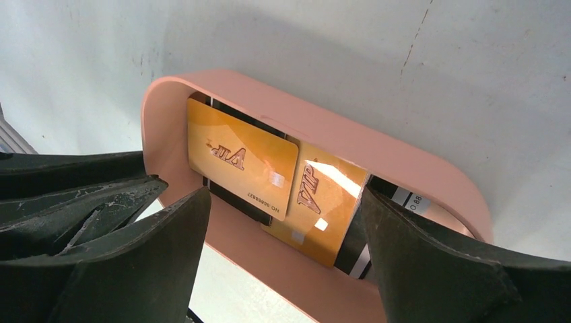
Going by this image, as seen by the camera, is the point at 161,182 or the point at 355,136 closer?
the point at 355,136

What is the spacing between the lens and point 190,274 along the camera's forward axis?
0.118 metres

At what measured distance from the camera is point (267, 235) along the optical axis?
0.632ft

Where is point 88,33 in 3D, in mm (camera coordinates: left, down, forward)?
(167, -107, 240)

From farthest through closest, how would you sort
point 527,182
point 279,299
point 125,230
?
point 279,299, point 527,182, point 125,230

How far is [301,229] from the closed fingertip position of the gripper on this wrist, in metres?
0.039

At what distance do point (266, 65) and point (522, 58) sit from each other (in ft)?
0.375

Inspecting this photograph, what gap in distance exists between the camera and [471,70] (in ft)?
0.374

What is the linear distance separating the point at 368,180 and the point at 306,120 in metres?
0.046

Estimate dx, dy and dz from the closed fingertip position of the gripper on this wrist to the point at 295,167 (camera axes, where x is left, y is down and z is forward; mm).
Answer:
(-6, -14, 11)

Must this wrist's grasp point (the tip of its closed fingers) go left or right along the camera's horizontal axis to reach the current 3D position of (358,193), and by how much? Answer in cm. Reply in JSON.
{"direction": "right", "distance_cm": 3.8}

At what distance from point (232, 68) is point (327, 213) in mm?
103

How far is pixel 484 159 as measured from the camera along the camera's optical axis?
0.404ft

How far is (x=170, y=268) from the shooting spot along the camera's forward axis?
0.099 m

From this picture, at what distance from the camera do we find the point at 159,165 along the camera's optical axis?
0.633 ft

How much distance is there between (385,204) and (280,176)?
67mm

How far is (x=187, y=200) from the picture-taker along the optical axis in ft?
0.395

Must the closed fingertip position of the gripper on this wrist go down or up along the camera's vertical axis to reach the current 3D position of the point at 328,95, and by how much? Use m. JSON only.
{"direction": "up", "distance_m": 0.051}

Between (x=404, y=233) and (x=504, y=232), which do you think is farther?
(x=504, y=232)

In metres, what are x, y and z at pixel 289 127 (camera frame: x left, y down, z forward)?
(-0.001, -0.014, 0.120)

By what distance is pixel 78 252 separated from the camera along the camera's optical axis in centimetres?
7.2

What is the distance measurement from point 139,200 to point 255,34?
12.2cm

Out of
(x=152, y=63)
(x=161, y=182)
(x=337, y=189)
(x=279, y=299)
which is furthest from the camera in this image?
(x=279, y=299)

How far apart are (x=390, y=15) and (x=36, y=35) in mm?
344

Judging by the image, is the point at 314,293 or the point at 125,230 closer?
the point at 125,230

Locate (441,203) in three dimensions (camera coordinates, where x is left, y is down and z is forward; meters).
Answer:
(-0.053, 0.014, 0.099)

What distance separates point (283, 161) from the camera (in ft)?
0.531
